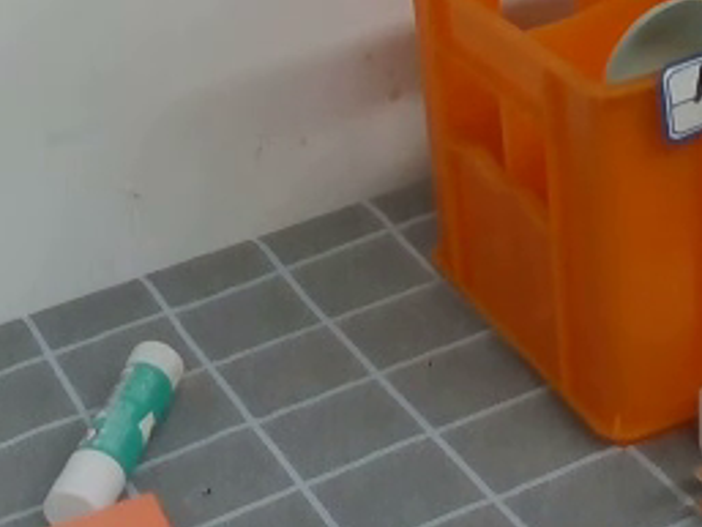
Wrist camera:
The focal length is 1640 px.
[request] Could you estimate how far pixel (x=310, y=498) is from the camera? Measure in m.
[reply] 0.535 metres
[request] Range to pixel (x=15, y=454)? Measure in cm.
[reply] 56.9 centimetres
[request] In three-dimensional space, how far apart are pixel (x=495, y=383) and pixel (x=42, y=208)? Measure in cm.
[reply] 18.7 centimetres
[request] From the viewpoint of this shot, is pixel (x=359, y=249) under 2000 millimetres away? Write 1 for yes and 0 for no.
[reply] 1
